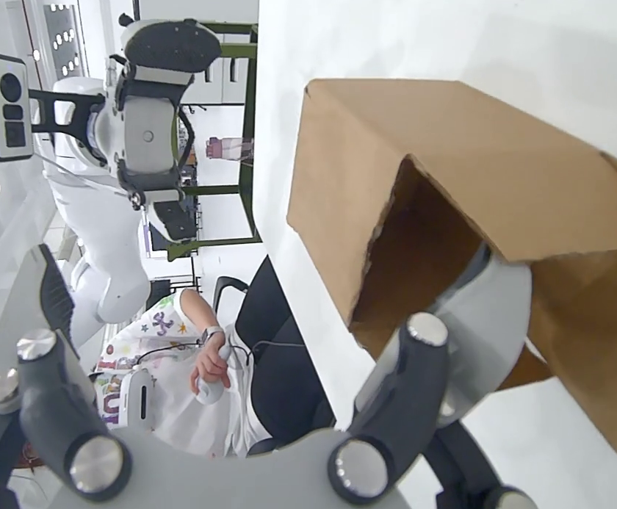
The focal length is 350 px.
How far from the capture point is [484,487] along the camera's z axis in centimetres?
8.0

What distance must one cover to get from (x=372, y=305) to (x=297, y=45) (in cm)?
31.5

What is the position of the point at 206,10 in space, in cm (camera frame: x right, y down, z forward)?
(-39.0, -96.2, 121.9)

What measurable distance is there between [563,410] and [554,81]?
13.4 centimetres

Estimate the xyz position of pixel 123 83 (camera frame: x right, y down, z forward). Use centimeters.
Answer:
(-12.0, -11.2, 19.9)

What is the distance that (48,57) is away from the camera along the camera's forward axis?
502.7 centimetres

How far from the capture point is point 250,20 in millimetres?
1273

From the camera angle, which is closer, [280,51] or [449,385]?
[449,385]

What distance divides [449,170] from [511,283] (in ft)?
0.113

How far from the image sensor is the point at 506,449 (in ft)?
0.634

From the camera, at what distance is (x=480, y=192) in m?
0.097

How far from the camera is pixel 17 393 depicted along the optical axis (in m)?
0.067

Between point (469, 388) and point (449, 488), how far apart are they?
2.4cm

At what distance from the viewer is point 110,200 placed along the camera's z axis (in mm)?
405

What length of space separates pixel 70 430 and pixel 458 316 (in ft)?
0.270

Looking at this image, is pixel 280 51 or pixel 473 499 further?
pixel 280 51

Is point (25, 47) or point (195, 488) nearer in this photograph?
point (195, 488)

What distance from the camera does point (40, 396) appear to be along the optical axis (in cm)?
6.0

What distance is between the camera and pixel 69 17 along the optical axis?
15.667 feet

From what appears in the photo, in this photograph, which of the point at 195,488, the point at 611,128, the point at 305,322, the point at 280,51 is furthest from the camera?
the point at 305,322

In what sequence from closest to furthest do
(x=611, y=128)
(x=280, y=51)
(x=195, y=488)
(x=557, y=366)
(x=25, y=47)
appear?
(x=195, y=488)
(x=611, y=128)
(x=557, y=366)
(x=280, y=51)
(x=25, y=47)

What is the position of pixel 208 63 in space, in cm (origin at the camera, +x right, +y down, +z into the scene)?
(-6.4, -12.4, 20.7)

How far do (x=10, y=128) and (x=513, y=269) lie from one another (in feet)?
0.872
